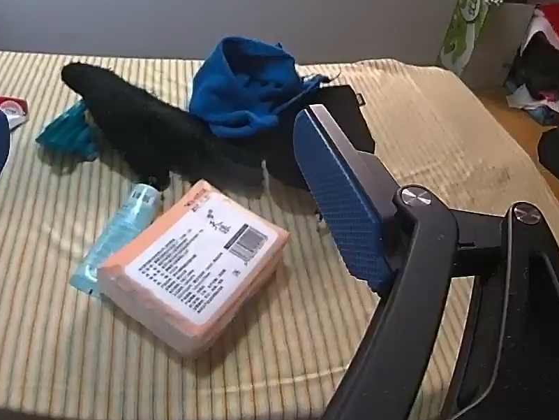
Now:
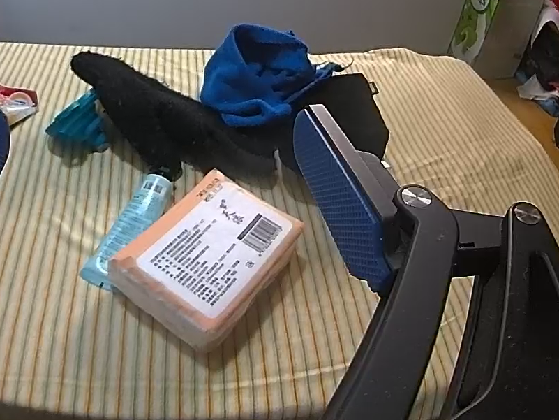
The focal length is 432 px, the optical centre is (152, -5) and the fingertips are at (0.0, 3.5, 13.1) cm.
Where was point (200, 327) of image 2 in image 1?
[187, 334]
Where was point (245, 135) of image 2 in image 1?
[233, 145]
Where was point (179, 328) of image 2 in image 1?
[167, 334]
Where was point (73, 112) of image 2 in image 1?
[63, 121]
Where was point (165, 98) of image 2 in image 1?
[154, 108]
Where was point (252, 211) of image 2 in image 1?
[239, 221]
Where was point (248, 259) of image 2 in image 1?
[234, 268]
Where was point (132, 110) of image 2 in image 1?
[121, 120]
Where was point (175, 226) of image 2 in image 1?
[163, 235]
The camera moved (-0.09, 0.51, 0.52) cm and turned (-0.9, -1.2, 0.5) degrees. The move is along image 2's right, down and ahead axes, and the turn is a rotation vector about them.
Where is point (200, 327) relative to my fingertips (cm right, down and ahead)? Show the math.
Same point in image 1: (187, 334)
Lens distortion: too large to triangulate
Estimated depth ≈ 18.9 cm
Right of the camera ≈ 2.7 cm
Down from the camera ≈ 18.7 cm
Offset = (right, down, depth) - fingertips = (2.7, 18.7, 18.9) - (0.0, 3.5, 13.1) = (2.7, 15.2, 5.8) cm
Between the fingers? no
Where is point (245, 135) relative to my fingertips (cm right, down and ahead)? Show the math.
Same point in image 1: (233, 145)
Lens distortion: small
Corrected for the turn = (233, 145) rotated by (0.9, 1.2, -0.5) degrees = (243, 137)
Disparity in x = 243 - 245 = -2 px, too small to triangulate
Estimated depth ≈ 36.7 cm
Right of the camera ≈ 8.3 cm
Down from the camera ≈ 12.5 cm
Offset = (right, down, depth) - fingertips = (8.3, 12.5, 36.7) - (0.0, 3.5, 13.1) = (8.3, 9.0, 23.6) cm
Between the fingers? no
